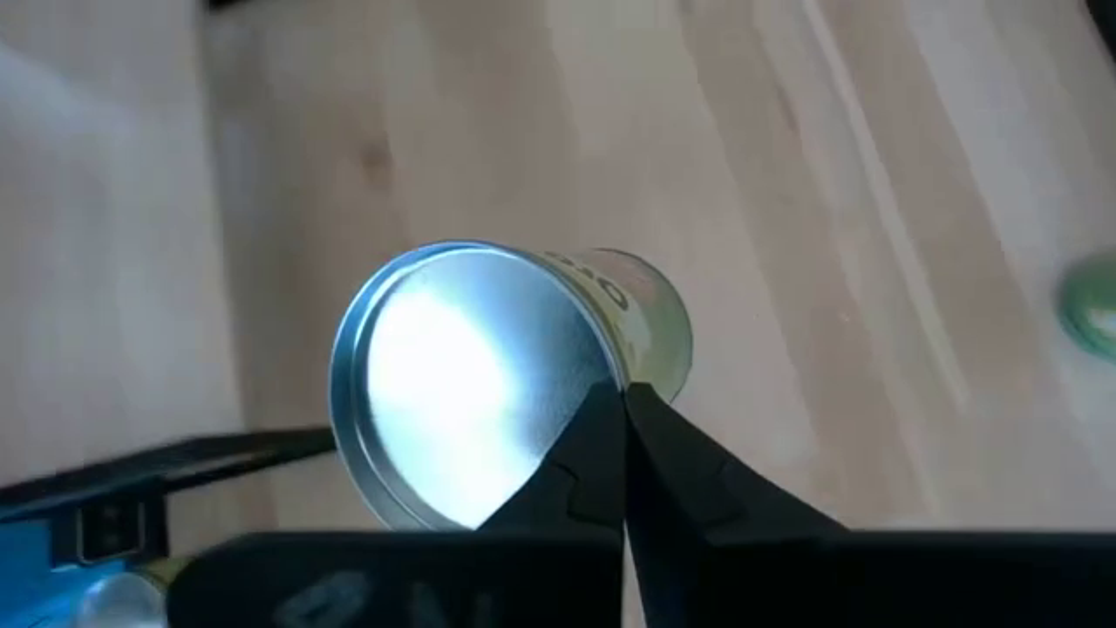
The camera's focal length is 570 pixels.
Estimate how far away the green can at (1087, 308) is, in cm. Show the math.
Real size ≈ 5.3 cm
Edges: (1087, 259), (1087, 349)
Size in the image = 349 - 259 = 90 px
Distance = focal length · real size / size in the image = 570 · 5.3 / 90 = 33.6 cm
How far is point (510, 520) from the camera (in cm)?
5.7
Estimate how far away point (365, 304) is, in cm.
12.5
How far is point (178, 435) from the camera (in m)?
0.266
